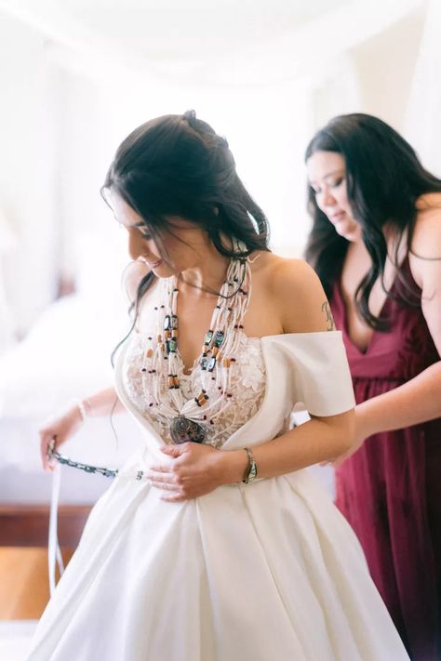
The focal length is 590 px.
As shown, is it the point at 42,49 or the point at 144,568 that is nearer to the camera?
the point at 144,568

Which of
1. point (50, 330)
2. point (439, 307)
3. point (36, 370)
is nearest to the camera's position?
point (439, 307)

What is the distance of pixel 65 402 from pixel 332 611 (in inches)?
36.3

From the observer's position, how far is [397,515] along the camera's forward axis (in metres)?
1.13

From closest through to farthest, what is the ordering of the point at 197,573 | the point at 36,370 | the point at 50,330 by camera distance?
the point at 197,573, the point at 36,370, the point at 50,330

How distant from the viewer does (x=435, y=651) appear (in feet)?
3.74

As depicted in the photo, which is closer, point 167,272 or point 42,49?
point 167,272

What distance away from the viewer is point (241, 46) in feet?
5.59

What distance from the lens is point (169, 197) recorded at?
770 mm

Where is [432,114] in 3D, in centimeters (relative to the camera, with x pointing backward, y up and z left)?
(-145, 53, -52)

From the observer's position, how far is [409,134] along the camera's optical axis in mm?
1568

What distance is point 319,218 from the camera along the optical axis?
121cm

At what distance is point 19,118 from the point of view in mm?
1978

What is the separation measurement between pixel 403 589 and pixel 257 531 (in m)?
0.49

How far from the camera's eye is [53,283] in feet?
7.57

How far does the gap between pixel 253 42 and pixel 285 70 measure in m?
0.12

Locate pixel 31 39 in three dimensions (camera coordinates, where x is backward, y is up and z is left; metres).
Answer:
(-1.84, 0.92, 0.60)

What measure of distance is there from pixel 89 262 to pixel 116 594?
60.5 inches

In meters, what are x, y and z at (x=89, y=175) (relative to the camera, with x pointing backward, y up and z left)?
(-2.13, 0.56, 0.48)

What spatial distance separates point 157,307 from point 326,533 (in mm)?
430

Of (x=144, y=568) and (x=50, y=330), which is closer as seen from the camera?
(x=144, y=568)

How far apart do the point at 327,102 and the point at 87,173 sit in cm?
88

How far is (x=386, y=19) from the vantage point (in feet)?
5.25
